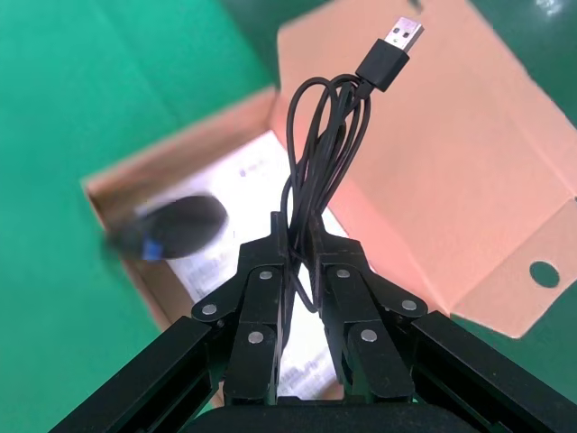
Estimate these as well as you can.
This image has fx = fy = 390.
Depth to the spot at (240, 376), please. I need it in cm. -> 7.9 centimeters.
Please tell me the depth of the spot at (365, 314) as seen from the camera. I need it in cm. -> 9.8 centimeters.
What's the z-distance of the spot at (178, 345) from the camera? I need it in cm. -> 8.8 centimeters.
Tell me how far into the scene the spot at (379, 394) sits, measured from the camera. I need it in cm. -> 7.5 centimeters.
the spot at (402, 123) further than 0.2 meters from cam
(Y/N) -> Y.
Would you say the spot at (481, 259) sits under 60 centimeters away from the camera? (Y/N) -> Y.
